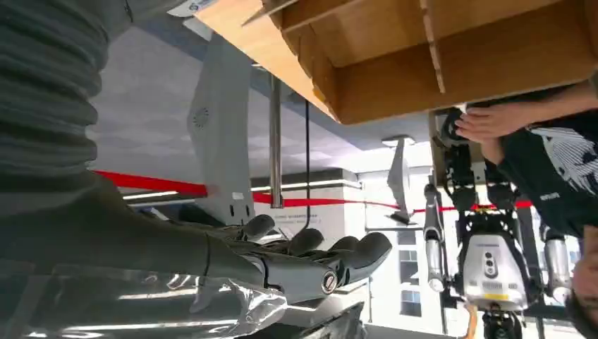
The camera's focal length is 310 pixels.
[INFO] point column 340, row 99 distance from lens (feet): 1
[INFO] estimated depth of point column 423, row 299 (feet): 18
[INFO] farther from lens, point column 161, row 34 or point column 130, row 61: point column 130, row 61
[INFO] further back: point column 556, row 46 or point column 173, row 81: point column 173, row 81
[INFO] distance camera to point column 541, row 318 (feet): 15
